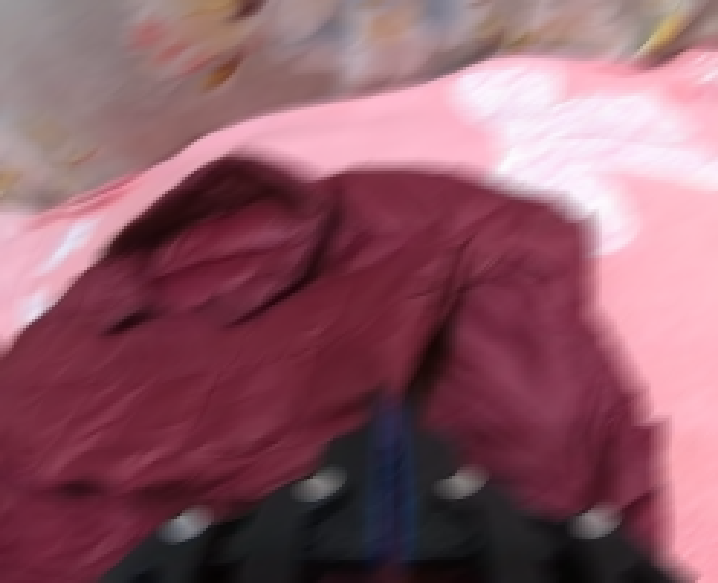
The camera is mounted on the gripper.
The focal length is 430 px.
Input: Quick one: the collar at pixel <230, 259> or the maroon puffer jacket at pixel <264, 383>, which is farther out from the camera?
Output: collar
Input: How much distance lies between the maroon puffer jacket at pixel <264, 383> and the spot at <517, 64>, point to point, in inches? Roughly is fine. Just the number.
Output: 16
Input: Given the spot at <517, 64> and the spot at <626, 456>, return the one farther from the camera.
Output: spot at <517, 64>
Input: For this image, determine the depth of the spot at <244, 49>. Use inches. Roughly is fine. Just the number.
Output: 15
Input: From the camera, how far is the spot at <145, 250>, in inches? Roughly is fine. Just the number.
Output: 14
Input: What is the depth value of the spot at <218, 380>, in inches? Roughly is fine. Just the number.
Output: 9
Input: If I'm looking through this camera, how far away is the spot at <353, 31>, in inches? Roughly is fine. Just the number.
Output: 15
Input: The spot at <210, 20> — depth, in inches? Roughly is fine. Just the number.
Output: 14
